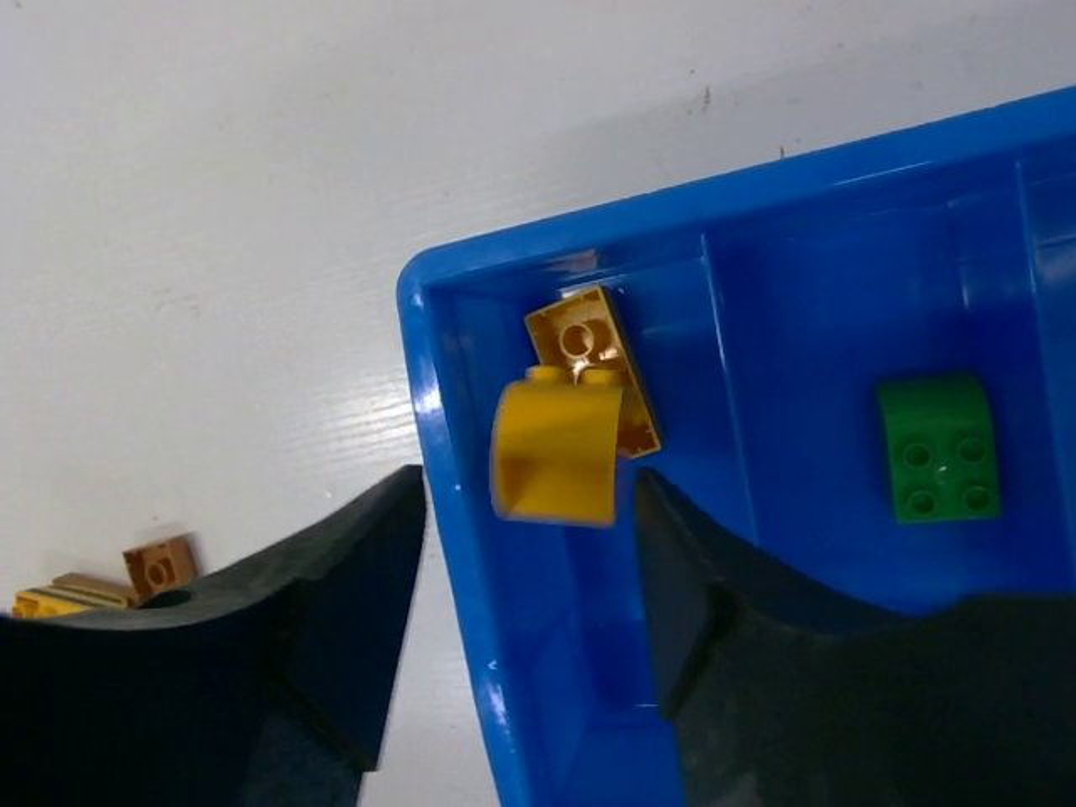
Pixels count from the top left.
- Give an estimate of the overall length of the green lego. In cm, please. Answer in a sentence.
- It measures roughly 4.8 centimeters.
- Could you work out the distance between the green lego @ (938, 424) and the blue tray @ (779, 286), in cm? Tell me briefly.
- Roughly 7.2 centimeters in a straight line.
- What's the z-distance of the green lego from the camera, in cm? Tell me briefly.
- Looks like 21.5 centimeters.
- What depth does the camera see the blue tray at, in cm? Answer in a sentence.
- It's 24.3 centimeters away.
